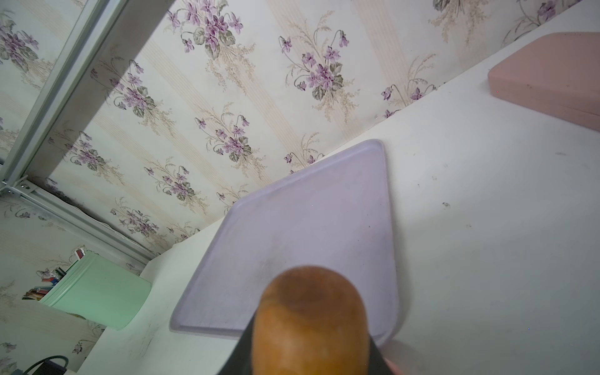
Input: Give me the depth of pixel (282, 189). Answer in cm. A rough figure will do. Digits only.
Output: 43
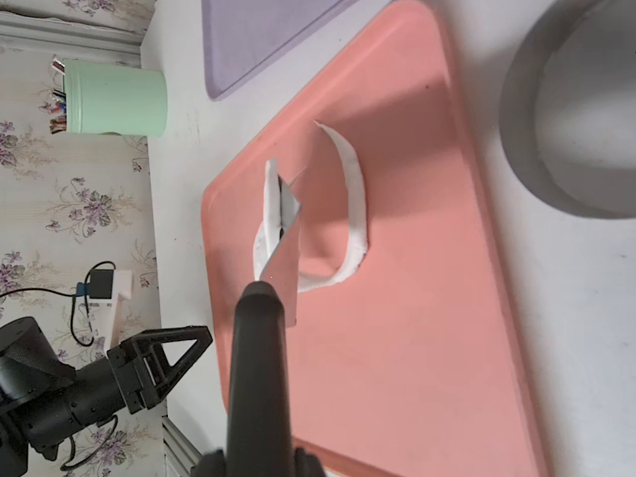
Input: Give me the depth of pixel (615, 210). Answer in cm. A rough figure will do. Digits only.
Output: 18
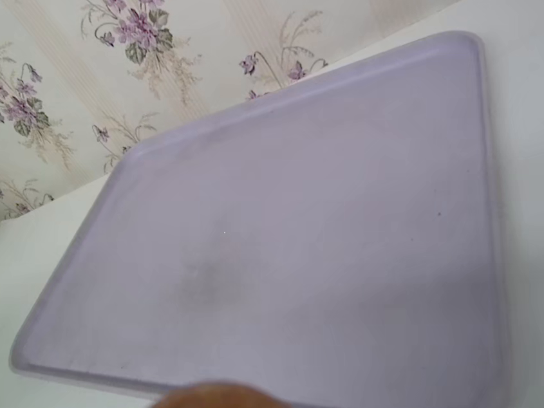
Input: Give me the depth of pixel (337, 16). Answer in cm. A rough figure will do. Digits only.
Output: 43
